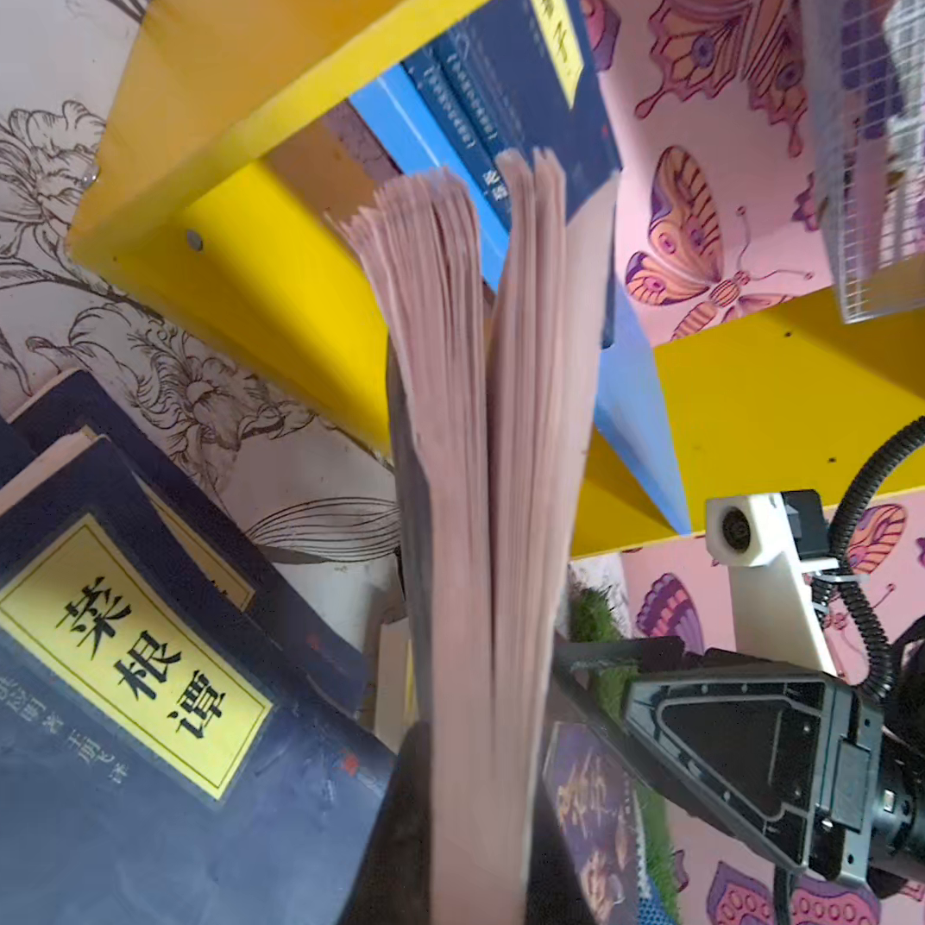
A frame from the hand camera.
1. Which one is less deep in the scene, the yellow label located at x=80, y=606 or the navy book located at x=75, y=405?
Pretty sure it's the yellow label.
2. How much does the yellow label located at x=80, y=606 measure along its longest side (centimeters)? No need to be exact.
Roughly 9 centimeters at its longest.
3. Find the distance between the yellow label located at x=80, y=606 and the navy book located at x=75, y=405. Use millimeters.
71 millimeters or so.
